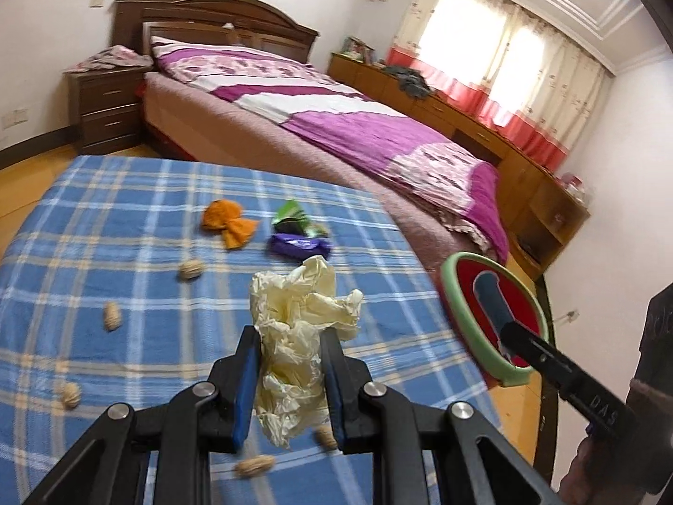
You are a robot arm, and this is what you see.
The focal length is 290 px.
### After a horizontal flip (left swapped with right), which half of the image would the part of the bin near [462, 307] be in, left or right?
left

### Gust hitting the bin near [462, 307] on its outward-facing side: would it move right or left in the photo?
left

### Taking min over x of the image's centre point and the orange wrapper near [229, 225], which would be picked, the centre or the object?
the object

